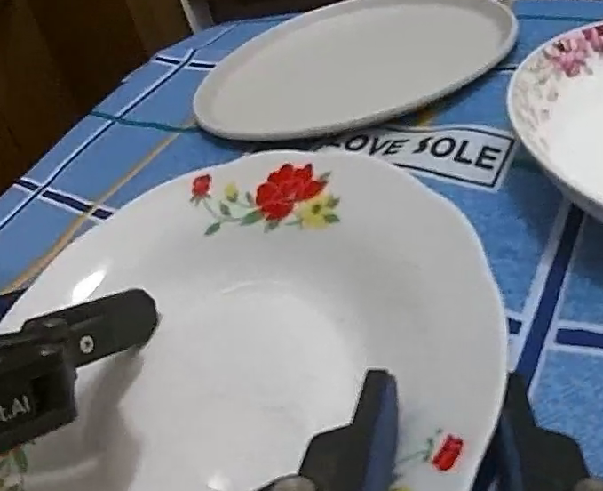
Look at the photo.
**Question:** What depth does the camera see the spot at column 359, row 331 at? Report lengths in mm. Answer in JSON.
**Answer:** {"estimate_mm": 156}

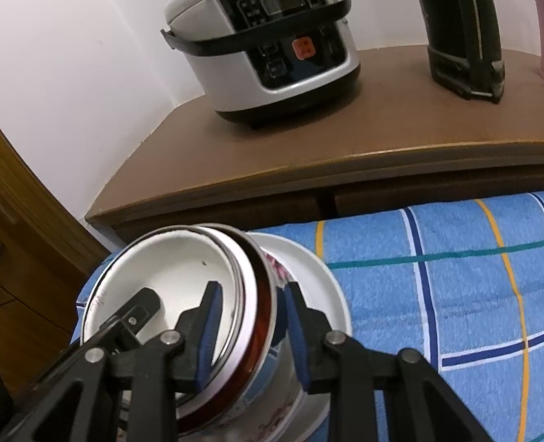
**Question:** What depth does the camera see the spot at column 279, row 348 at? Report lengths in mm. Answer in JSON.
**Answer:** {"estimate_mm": 104}

